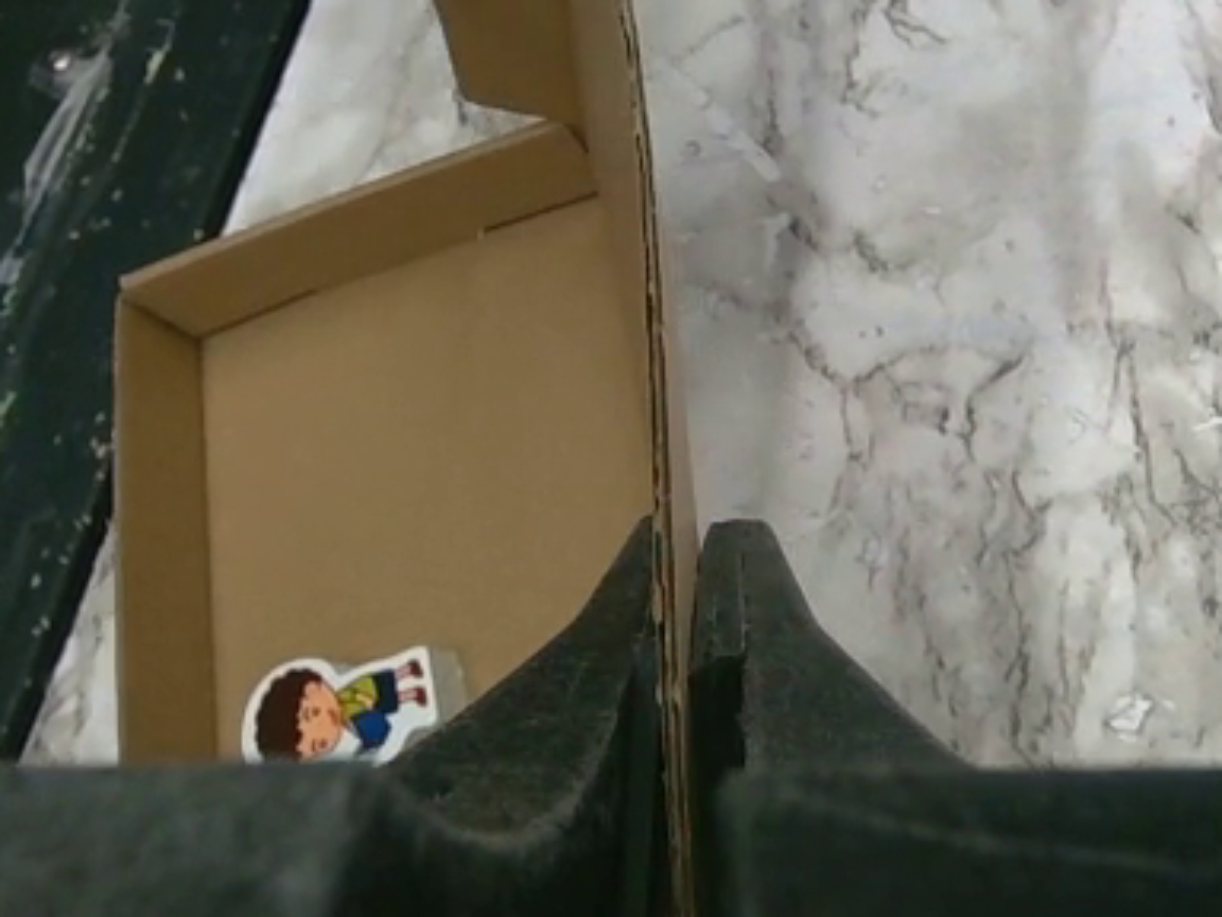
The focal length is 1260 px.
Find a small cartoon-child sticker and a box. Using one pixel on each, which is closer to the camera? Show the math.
Small cartoon-child sticker: pixel (313, 708), depth ≈ 28.4 cm
Box: pixel (405, 412), depth ≈ 31.7 cm
Compare the depths: 28.4 < 31.7
Closer: small cartoon-child sticker
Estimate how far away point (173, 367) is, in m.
0.328
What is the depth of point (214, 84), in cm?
41.9
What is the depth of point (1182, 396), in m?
0.309
